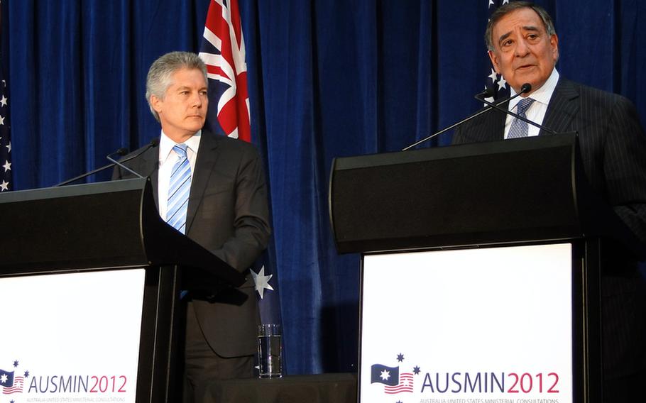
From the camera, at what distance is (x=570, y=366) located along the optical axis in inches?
65.2

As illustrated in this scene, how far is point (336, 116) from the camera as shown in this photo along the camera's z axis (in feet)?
13.3

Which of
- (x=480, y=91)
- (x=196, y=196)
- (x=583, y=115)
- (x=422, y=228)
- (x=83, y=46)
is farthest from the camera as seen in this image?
(x=83, y=46)

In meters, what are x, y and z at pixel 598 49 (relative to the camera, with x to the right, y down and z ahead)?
(1.17, -0.64, 3.46)

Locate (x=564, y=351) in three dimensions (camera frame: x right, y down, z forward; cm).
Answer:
(49, 31, 167)

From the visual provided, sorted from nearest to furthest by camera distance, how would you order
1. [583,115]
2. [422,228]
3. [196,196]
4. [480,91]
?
[422,228] < [583,115] < [196,196] < [480,91]

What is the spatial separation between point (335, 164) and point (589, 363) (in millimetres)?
733

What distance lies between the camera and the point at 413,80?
3.99 meters

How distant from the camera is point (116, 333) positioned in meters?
2.04

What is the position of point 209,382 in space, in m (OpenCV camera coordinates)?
(-0.31, 0.50, 2.25)

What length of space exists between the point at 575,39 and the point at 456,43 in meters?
0.57

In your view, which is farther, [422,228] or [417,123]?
[417,123]

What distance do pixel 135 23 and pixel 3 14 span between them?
2.72ft

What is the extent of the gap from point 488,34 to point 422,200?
1246 mm

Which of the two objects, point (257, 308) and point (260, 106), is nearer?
point (257, 308)

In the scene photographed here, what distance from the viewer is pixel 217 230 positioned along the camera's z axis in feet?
9.55

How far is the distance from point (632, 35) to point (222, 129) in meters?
1.93

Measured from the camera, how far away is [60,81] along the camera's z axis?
4.53 metres

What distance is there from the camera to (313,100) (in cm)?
405

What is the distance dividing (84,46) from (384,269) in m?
3.22

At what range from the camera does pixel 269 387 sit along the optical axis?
215 centimetres

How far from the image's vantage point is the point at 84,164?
4.48 m
